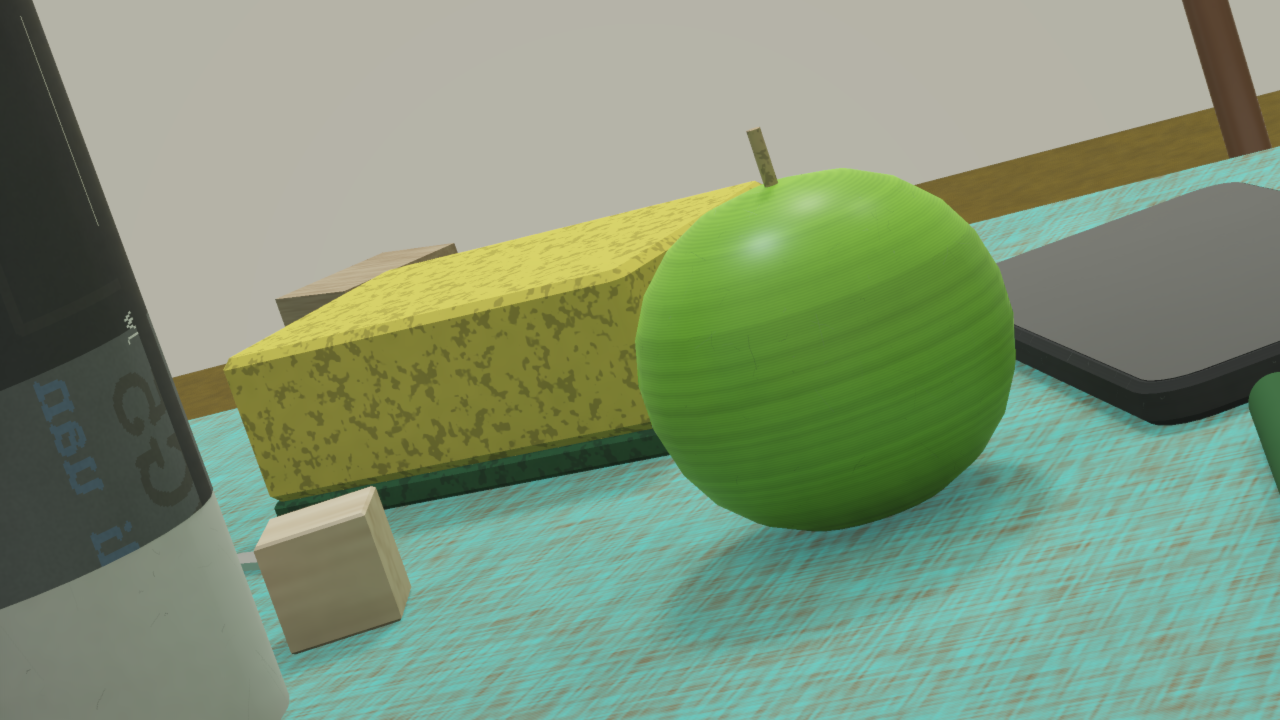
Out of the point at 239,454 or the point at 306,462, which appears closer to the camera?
the point at 306,462

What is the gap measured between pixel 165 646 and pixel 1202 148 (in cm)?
445.4

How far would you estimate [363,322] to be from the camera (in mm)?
671

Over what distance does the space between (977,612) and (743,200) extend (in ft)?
0.312

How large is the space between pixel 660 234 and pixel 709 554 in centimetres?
12.1

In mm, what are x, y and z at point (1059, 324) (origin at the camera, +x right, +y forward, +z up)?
(81, 595, 7)

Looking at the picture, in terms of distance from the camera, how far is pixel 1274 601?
424 millimetres

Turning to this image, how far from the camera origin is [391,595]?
0.574 m

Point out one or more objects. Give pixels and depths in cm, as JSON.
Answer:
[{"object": "block", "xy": [333, 570], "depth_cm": 57.3}, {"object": "sponge", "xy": [466, 368], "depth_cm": 65.2}]

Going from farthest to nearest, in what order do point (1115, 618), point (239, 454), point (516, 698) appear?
point (239, 454)
point (516, 698)
point (1115, 618)

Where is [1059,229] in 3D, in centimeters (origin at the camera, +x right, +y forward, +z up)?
(10.0, 73.2, 3.1)

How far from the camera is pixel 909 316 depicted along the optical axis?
504 mm

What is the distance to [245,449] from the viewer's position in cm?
80.7

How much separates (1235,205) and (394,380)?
182 mm

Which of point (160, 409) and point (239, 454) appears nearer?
point (160, 409)

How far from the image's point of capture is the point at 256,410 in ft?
2.240

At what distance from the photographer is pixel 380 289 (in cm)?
71.2

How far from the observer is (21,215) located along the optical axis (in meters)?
0.502
